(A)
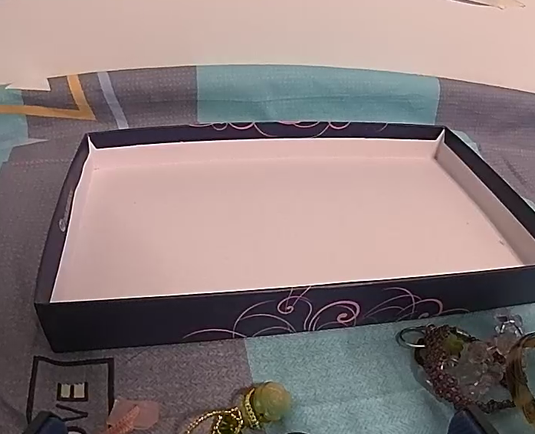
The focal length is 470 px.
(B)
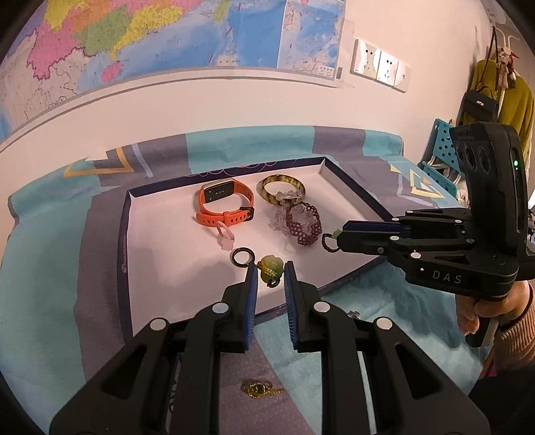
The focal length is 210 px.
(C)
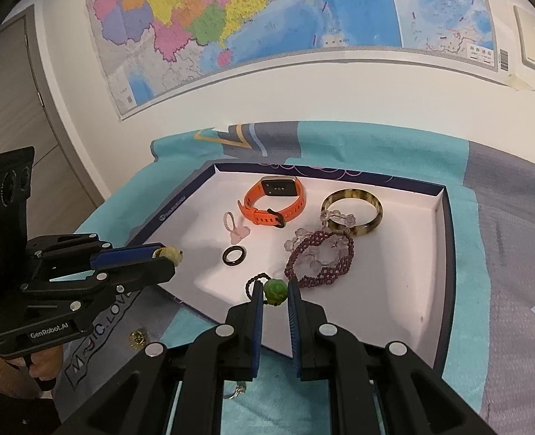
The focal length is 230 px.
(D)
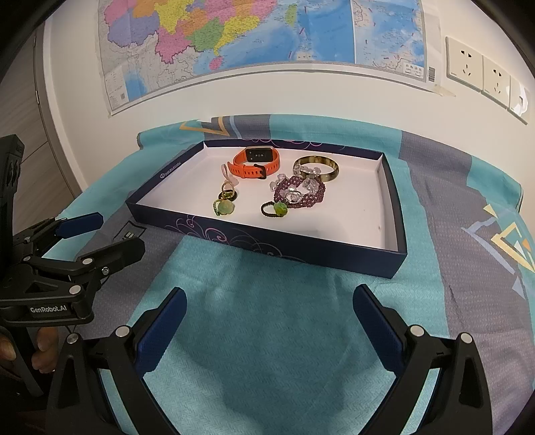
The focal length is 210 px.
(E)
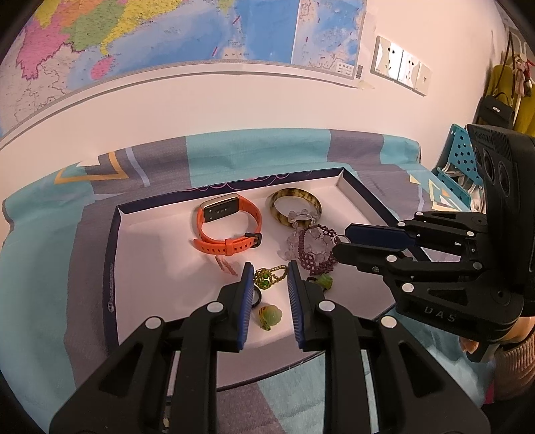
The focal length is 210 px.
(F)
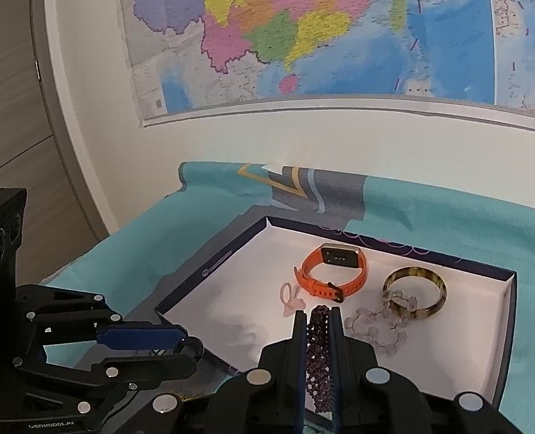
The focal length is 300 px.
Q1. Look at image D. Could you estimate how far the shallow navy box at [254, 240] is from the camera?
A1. 6.4 in

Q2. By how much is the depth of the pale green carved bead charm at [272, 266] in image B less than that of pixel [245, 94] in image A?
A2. 12.7 in

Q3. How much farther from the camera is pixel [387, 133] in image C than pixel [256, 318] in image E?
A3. 4.5 in

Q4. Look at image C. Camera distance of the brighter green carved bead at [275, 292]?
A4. 4.8 in

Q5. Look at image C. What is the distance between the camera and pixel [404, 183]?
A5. 7.7 in

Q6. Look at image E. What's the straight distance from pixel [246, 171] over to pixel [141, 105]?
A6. 7.5 in

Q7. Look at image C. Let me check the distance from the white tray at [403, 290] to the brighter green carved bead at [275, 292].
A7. 3.9 in

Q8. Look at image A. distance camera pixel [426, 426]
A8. 7.2 in

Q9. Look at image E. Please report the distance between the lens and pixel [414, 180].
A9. 14.2 in

